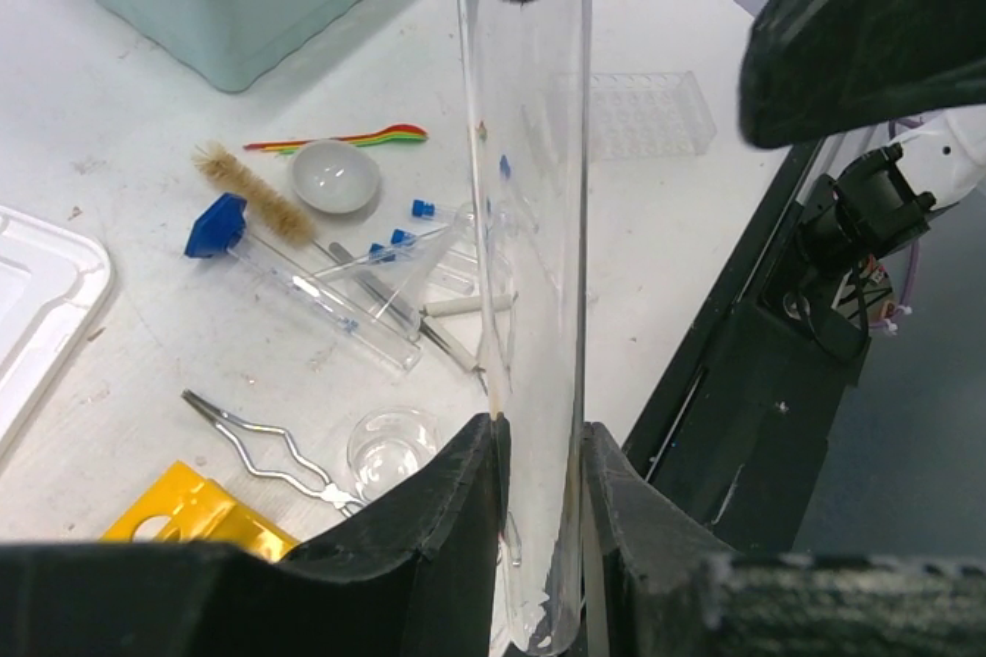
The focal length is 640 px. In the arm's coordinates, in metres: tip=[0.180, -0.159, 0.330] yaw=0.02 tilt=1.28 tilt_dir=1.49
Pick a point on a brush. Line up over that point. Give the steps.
Brush: at (218, 165)
Spot straight below the gripper: (403, 547)
Offset right in the image ≈ -0.163 m
Offset up in the image ≈ 0.260 m
Image right, in the arm's axes = (cos(yaw), sin(yaw)) = (cos(0.02), sin(0.02)) = (1.000, 0.020)
Image up, in the arm's axes = (-sin(yaw), cos(yaw)) = (-0.020, 1.000)
Move = offset right · image right + offset up · image up = -0.163 · (1.000, 0.020) + 0.260 · (-0.020, 1.000) = (-0.168, 0.257) m
New position = tip + move = (0.180, -0.159) + (-0.168, 0.257) = (0.012, 0.098) m
Length of the move = √((-0.168)² + 0.257²) = 0.307 m
Lined up before moving (within 0.02 m)? 0.307 ≥ 0.02, so no
